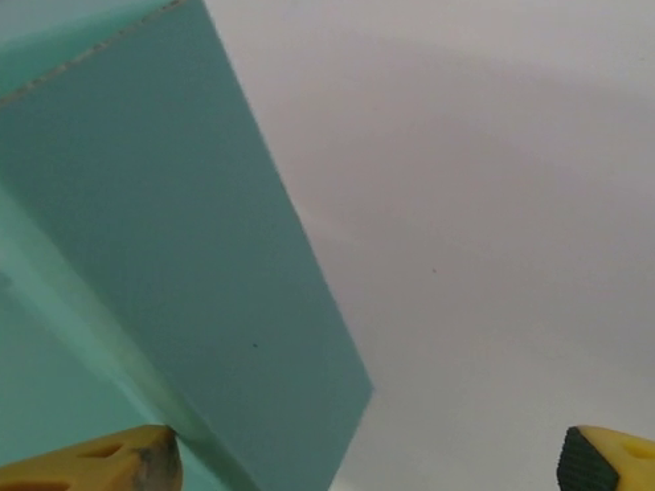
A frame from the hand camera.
What is the depth value of the point at (x=491, y=463) (inches)? A rough figure will do. Digits only.
10
Report the point-to-point distance between the point at (x=242, y=409) and the point at (x=532, y=33). Report lengths in inches. A rough figure will do. Digits only.
16
Depth comparison between the point at (x=569, y=13) and the paper box at (x=166, y=248): which is farther?
point at (x=569, y=13)
Depth of the point at (x=486, y=21) from the viewer (inches)? A rough figure will do. Digits only.
17
Find the distance between the point at (x=117, y=449) and the camera. Report lengths in inches. A rough figure will do. Digits only.
3
Does the camera see the point at (x=532, y=33) from a shorter distance than the point at (x=184, y=330)?
No
Tell me how far into the scene the point at (x=242, y=409) sits, measured from the camera. Report lengths in inches. A rough figure will do. Digits only.
4
Between the point at (x=117, y=449) and the point at (x=491, y=463), what's the distance (inches)? A rough figure will do. Digits only.
9
